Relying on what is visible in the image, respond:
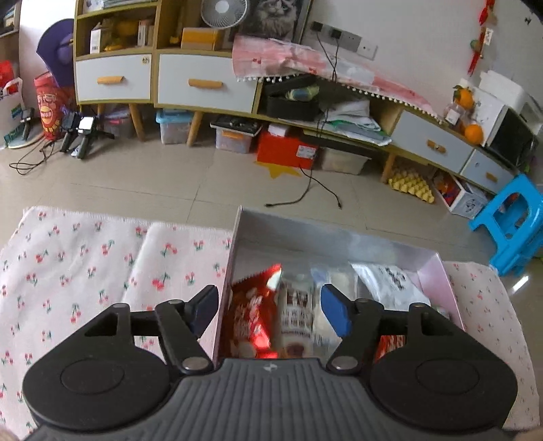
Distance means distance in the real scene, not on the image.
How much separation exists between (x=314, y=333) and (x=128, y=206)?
70.2cm

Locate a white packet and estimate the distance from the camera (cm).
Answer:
(390, 282), 22.6 cm

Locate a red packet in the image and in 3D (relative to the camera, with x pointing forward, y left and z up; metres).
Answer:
[251,322], at (0.168, 0.012, -0.064)

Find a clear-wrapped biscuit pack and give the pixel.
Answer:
[299, 315]

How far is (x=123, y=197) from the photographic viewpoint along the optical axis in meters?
0.70

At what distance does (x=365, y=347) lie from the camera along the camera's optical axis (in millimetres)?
66

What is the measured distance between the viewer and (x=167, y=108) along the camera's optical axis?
2.587 feet

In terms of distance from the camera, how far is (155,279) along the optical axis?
0.684 feet

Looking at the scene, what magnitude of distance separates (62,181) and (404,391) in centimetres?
102.6

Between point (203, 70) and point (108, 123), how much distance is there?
47.7 cm

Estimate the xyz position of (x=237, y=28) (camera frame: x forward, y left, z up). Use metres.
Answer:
(0.743, 0.125, 0.787)

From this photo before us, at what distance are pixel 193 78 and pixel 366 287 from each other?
0.82m

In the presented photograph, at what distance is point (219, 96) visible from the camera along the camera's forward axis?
765 mm

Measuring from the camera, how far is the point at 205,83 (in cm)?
71.7

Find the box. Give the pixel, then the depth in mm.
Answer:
(305, 234), 244 mm

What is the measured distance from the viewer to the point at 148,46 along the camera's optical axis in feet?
2.13

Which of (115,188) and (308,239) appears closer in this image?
(308,239)

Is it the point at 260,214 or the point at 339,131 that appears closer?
the point at 260,214

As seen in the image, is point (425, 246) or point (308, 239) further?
point (425, 246)

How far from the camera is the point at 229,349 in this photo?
0.16m

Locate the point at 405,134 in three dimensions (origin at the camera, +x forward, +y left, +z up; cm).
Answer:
(83.5, -53.5, 37.7)
